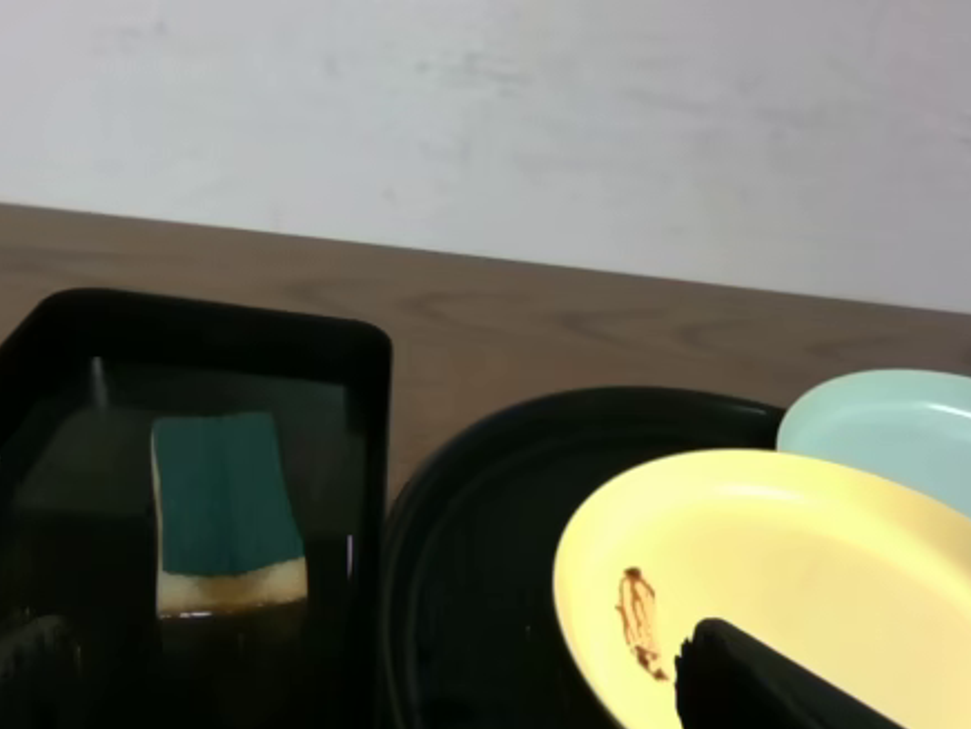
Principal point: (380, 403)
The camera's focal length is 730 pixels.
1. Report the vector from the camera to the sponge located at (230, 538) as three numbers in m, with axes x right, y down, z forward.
[-0.058, 0.052, 0.275]
